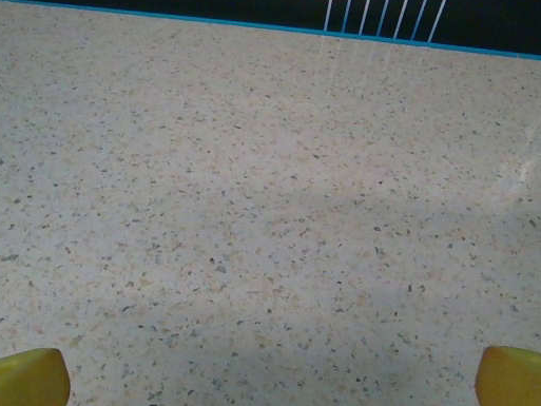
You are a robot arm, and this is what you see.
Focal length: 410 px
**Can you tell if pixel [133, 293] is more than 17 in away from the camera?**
no

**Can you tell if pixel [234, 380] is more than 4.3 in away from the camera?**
yes

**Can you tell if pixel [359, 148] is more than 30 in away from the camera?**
no

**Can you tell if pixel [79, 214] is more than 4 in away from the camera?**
yes

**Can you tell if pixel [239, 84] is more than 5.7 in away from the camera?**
yes

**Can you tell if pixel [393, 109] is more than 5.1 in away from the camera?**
yes

